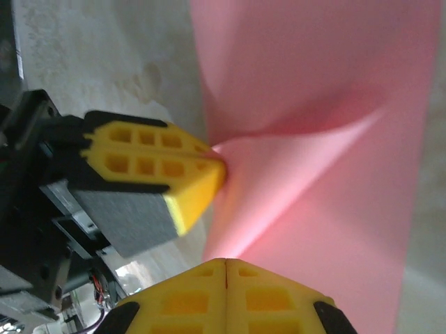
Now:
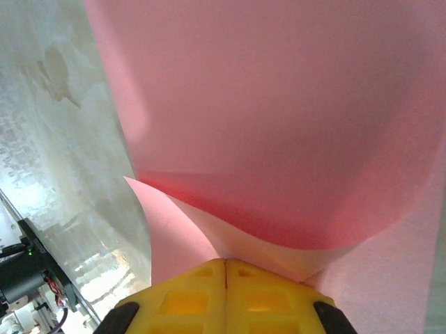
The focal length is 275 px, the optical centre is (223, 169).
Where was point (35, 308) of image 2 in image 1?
[65, 320]
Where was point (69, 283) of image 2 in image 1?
[113, 280]
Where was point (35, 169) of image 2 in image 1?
hidden
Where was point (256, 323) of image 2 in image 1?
on the gripper
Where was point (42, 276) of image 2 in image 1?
[88, 274]
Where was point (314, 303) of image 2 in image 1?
on the gripper
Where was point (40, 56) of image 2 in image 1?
[136, 71]
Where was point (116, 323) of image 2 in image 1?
on the gripper
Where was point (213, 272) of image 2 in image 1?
on the gripper
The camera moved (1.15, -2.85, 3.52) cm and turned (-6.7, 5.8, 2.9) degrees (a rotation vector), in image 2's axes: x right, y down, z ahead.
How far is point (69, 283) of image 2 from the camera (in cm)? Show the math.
In image 1: (113, 280)
Lens distortion: small
With the camera's turn undone = (113, 280) rotated by (6.7, -5.8, -2.9) degrees = (90, 254)
Disparity in y = 254 - 283 = -29 px
Pixels from centre = 254 - 169 = 85 px
Depth = (focal length * move down - pixels from centre * move ahead) / disparity = (275 * (-2.85) - 85 * 3.52) / (-29) = (-783.75 - 299.2) / (-29) = -1082.95 / (-29) = 37.3 cm
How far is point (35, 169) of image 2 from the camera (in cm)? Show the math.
In image 1: hidden, so can't triangulate
Depth ~ 25.2 cm
